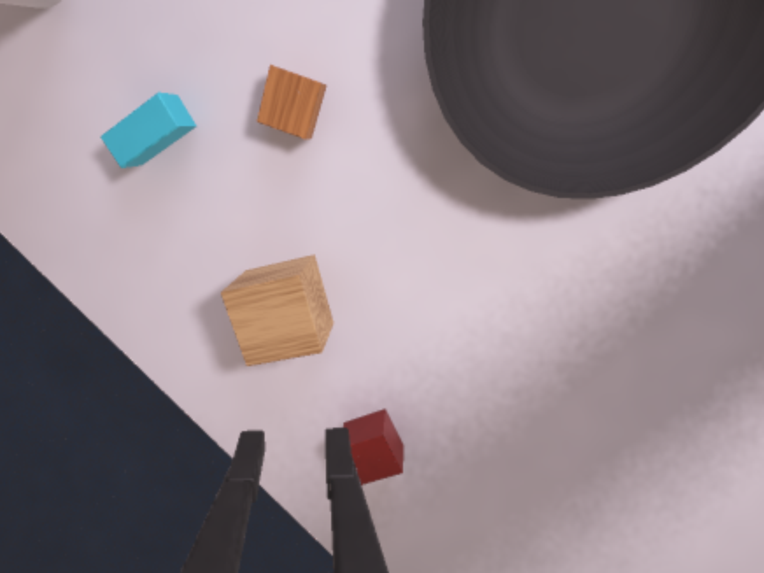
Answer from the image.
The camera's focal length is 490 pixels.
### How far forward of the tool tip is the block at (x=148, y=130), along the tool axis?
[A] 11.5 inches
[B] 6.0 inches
[B]

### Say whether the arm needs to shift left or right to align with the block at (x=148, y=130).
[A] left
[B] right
[A]

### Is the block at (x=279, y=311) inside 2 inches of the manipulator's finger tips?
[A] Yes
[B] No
[B]

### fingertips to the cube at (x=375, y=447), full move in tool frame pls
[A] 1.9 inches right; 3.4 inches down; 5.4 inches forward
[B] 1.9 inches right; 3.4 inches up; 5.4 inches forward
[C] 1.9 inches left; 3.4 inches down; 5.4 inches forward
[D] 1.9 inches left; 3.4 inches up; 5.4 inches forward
[A]

